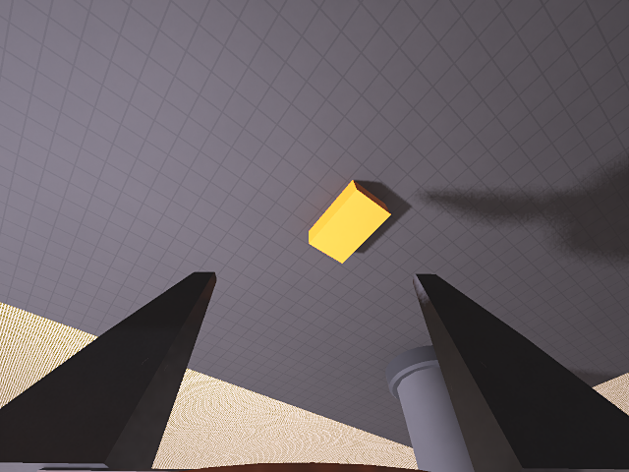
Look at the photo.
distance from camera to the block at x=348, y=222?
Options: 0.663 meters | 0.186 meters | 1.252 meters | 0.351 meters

0.186 meters

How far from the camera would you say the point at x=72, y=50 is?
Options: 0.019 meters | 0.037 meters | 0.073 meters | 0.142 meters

0.142 meters

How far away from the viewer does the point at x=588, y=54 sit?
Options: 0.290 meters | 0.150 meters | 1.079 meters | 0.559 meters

0.150 meters

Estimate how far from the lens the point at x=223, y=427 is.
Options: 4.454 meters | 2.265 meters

2.265 meters

